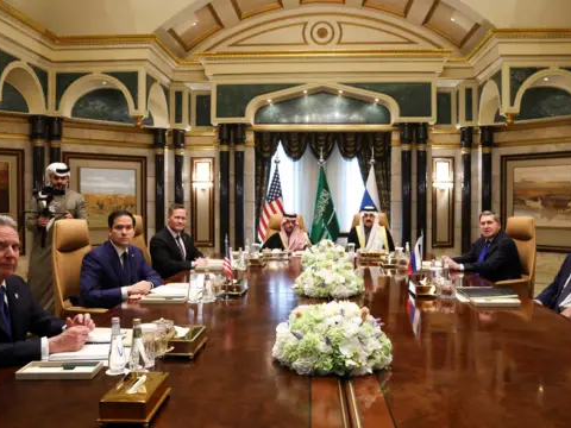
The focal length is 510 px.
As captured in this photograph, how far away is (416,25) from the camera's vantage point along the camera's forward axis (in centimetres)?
905

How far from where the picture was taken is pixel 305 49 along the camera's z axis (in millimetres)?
8998

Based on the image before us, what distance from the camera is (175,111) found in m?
9.22

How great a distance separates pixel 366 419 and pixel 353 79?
312 inches

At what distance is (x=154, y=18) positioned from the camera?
789 centimetres

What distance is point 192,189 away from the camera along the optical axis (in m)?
9.59

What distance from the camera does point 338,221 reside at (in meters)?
9.52

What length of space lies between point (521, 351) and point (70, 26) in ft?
26.8

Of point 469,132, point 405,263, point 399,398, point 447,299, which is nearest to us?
point 399,398

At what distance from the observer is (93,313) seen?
10.1 ft

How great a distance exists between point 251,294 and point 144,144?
680 cm

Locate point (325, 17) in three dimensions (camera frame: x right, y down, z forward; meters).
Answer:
(0.71, -3.52, 9.12)

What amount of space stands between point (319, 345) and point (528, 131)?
27.2 feet

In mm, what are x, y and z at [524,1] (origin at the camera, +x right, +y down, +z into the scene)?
(3523, -3135, 7511)

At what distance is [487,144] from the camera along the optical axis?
29.1 feet

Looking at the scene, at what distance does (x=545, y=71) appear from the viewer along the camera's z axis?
7.51 m

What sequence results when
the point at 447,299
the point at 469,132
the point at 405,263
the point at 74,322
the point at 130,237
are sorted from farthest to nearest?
the point at 469,132 → the point at 405,263 → the point at 130,237 → the point at 447,299 → the point at 74,322

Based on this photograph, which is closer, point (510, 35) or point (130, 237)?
point (130, 237)

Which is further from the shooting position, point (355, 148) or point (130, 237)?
point (355, 148)

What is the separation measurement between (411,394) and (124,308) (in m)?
1.72

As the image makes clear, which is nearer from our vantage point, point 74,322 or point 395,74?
point 74,322

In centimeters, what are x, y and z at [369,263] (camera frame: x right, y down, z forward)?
(77, 45, 468)

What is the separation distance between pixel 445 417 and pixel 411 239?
25.4ft
